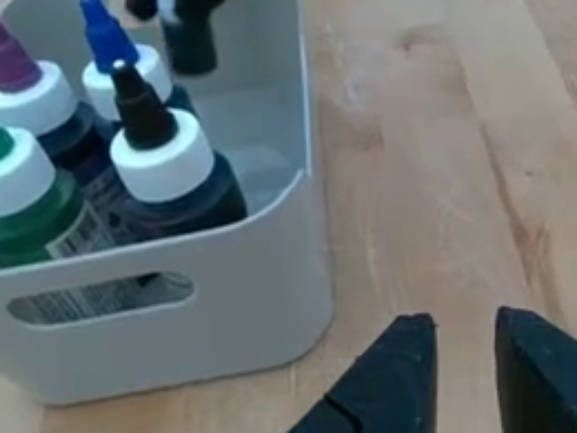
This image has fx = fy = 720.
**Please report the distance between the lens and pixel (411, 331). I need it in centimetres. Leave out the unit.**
10

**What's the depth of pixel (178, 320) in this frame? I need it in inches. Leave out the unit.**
9

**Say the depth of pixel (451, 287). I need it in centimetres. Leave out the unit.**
27

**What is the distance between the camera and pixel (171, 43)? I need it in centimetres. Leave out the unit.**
28

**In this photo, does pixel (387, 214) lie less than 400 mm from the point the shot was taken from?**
Yes.

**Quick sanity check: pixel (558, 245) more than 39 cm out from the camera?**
No.

